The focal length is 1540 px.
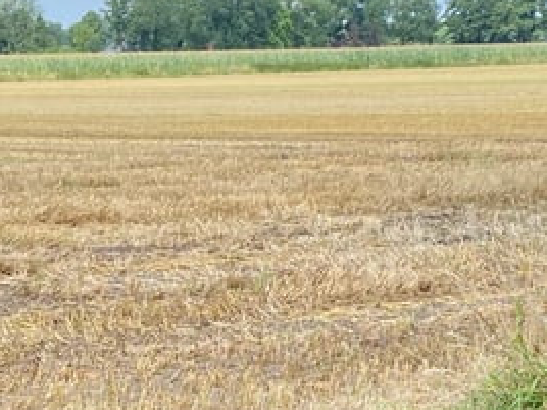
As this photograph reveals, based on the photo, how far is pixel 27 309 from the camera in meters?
12.7

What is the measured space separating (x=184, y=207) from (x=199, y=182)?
2.88 metres

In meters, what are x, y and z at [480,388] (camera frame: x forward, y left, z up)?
(7.37, -0.98, -0.87)

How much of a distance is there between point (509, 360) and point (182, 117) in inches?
1230

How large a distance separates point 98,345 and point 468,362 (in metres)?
2.85

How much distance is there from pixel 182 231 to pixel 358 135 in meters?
14.0

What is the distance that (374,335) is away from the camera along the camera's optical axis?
11.4m

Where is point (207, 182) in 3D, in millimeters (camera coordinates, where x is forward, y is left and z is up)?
(21671, 933, 316)

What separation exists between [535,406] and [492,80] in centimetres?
5287

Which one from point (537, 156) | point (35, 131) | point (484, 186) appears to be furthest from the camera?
point (35, 131)

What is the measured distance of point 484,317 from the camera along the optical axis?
38.5 feet

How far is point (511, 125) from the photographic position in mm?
32237

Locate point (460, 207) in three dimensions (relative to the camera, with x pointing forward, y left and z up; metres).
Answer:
(18.61, -2.25, -0.02)

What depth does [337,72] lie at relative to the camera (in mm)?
76675

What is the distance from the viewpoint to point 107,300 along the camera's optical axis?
12918 mm

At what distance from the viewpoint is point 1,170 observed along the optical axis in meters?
24.2

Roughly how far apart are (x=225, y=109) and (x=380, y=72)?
3449cm

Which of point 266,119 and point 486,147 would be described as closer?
point 486,147

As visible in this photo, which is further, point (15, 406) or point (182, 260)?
point (182, 260)

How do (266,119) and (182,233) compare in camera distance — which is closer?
(182,233)

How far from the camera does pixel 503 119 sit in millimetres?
34424

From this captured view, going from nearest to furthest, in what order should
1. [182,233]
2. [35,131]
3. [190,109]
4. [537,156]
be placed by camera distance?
[182,233], [537,156], [35,131], [190,109]

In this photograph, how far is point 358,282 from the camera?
43.6 ft
